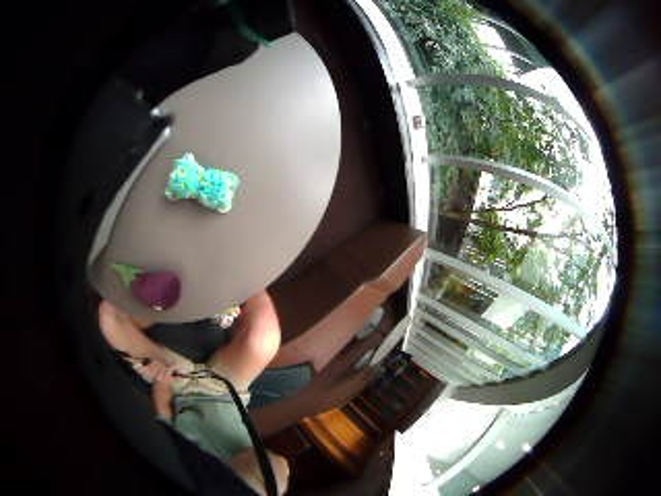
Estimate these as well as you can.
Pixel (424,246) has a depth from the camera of 4.3 ft.
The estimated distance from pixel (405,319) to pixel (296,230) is 7.5 ft.
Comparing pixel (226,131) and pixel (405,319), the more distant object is pixel (405,319).
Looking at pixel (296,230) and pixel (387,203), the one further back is pixel (387,203).
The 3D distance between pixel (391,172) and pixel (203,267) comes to 4.6 ft.
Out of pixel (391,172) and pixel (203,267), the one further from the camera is pixel (391,172).
